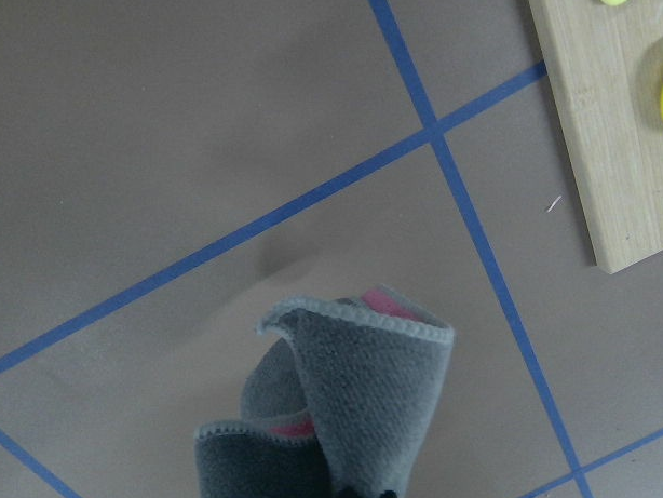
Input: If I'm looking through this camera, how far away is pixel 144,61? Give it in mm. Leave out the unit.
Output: 293
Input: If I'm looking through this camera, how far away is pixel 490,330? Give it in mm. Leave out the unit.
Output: 409
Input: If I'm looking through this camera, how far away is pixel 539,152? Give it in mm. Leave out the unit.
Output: 352
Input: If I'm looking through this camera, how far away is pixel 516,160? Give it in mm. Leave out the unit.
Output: 351
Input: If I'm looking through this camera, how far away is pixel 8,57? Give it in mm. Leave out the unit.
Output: 282
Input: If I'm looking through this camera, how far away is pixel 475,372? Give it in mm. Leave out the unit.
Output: 425
